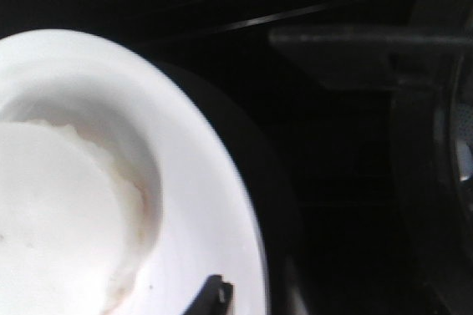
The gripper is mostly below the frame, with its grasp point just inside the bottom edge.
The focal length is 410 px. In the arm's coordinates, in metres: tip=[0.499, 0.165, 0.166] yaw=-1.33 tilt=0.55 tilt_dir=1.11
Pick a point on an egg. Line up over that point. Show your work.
Egg: at (64, 215)
Going straight down, the gripper lands at: (279, 290)
Error right in the image ≈ -0.089 m
Error up in the image ≈ 0.024 m
Image right, in the arm's axes = (cos(yaw), sin(yaw)) = (cos(-1.33), sin(-1.33)) = (0.238, -0.971)
Image up, in the arm's axes = (-sin(yaw), cos(yaw)) = (0.971, 0.238)
Move = error right · image right + error up · image up = -0.089 · (0.238, -0.971) + 0.024 · (0.971, 0.238) = (0.002, 0.092) m
Goal = tip + move = (0.499, 0.165) + (0.002, 0.092) = (0.501, 0.257) m
Distance to move = √(0.002² + 0.092²) = 0.092 m
Already lined up (within 0.02 m)? 0.092 ≥ 0.02, so no
